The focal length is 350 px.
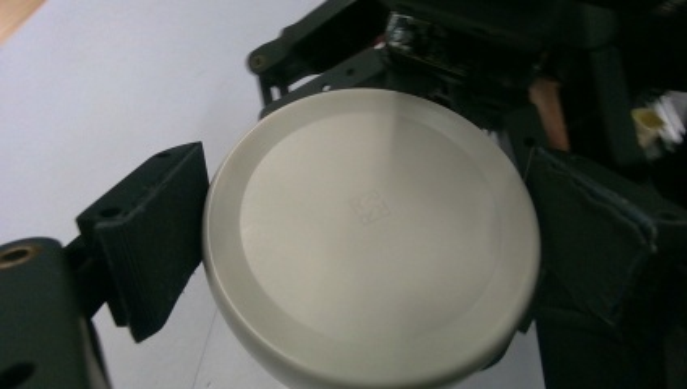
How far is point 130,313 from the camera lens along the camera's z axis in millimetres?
68

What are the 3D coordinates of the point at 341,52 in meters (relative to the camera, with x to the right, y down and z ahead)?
(-0.001, -0.054, 0.134)

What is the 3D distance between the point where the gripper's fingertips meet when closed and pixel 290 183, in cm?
2.8

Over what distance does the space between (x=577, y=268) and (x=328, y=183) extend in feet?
0.192

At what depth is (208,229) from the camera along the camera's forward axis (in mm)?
80

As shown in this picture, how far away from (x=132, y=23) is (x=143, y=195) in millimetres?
415

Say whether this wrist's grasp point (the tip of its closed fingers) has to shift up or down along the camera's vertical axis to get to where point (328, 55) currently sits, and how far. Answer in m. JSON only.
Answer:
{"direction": "up", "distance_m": 0.048}

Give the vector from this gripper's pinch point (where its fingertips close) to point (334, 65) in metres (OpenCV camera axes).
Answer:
(-0.008, -0.046, 0.030)

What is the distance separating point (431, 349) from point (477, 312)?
13mm

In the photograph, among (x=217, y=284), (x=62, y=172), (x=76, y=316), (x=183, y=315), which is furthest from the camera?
(x=62, y=172)

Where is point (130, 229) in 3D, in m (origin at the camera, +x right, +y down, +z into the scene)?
(-0.039, 0.006, 0.064)

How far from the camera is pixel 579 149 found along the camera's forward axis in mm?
109

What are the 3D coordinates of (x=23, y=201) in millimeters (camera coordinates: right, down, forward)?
(-242, 5, 264)

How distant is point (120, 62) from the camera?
1.147 feet

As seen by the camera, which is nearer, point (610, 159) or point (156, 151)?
point (610, 159)

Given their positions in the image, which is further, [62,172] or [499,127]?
[62,172]

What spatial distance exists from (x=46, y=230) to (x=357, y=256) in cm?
27.8

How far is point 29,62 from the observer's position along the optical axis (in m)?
0.351

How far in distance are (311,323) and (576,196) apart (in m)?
0.061

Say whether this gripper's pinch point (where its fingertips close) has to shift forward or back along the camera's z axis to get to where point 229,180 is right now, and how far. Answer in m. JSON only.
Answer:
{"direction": "back", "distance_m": 0.022}

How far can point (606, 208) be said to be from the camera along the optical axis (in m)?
0.067

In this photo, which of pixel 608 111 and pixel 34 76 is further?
pixel 34 76

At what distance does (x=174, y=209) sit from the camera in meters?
0.078

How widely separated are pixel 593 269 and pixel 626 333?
0.040 feet

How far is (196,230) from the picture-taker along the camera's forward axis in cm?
8.7

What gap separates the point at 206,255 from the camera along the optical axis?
77 mm

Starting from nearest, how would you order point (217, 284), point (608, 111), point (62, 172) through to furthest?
point (217, 284) < point (608, 111) < point (62, 172)
